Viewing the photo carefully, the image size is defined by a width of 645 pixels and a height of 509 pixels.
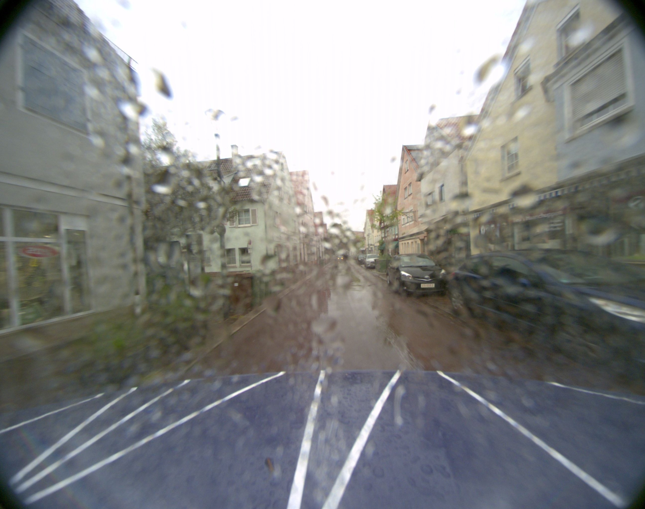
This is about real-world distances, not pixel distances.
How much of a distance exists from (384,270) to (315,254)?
70.8 feet

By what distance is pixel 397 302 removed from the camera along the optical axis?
7576 mm

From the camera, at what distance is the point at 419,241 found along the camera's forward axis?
22925mm

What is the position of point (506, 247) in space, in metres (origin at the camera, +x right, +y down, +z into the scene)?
(8.21, -0.41, 10.18)

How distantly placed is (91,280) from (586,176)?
12454 mm

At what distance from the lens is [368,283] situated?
12.5 metres

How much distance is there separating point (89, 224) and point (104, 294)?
1.60 meters

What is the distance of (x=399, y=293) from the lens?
938 centimetres

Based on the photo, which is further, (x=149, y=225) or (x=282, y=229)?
(x=282, y=229)

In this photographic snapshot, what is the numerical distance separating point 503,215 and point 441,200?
676 cm

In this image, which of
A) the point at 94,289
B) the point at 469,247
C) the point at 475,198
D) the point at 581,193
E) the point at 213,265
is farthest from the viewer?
the point at 213,265

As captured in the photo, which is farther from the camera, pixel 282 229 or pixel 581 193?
pixel 282 229

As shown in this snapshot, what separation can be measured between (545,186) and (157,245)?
15305 mm

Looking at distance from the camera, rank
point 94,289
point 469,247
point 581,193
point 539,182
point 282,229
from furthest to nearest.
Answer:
1. point 282,229
2. point 469,247
3. point 539,182
4. point 581,193
5. point 94,289

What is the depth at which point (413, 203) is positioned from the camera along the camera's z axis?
24146 millimetres

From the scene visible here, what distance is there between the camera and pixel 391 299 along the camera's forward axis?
820 cm

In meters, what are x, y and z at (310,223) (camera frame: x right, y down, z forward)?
(-2.05, -5.22, 34.97)

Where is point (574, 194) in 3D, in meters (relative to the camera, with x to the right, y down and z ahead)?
(7.39, -1.84, 6.67)

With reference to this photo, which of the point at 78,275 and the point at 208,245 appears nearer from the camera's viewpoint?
the point at 78,275

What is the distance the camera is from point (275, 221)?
61.3 feet

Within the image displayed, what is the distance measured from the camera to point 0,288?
4.21m

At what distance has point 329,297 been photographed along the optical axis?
29.8 feet

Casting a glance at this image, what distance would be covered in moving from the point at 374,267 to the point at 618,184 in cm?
1836
